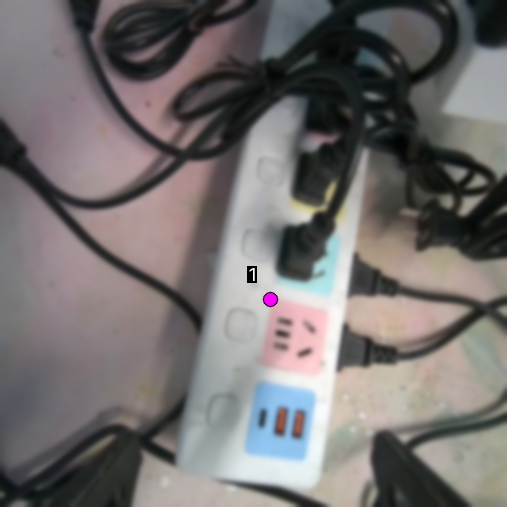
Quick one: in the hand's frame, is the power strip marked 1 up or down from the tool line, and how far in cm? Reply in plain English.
Should be 0.8 centimeters up.
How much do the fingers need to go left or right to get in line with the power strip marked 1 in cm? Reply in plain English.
Roughly 0.7 centimeters right for the power strip marked 1.
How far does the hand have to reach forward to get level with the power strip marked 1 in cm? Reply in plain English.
About 6.6 centimeters along the axis.
